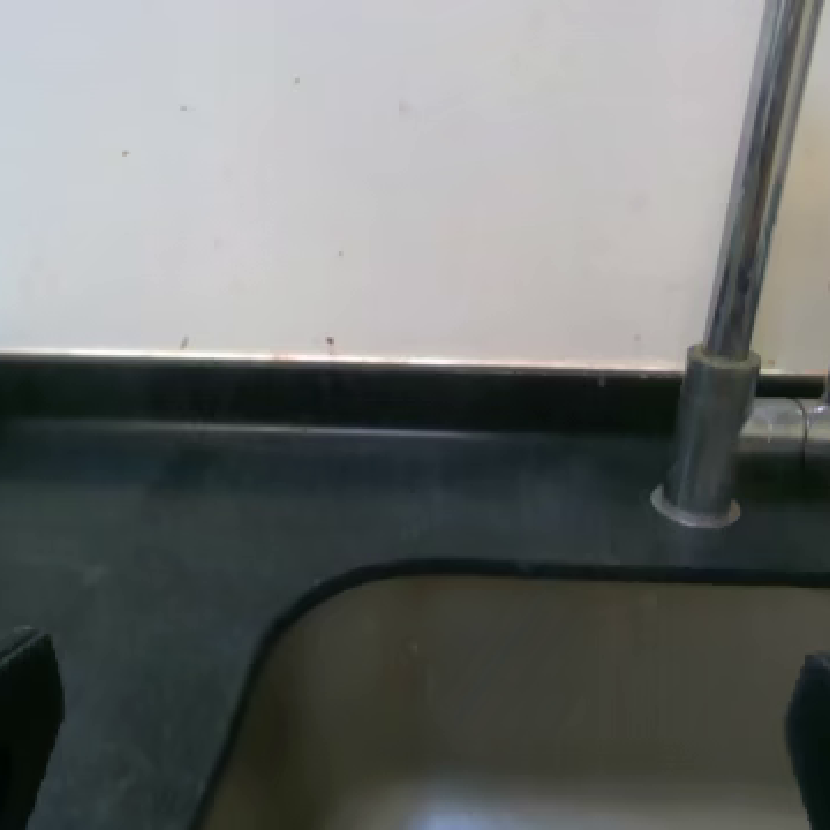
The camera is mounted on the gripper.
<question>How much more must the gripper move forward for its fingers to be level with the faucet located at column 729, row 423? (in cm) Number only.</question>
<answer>27.1</answer>
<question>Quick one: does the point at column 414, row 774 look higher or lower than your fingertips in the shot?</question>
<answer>lower</answer>
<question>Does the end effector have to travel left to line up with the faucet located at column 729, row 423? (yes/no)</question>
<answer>no</answer>
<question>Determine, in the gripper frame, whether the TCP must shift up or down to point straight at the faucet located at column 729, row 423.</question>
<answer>down</answer>
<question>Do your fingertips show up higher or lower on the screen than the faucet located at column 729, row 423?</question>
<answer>lower</answer>
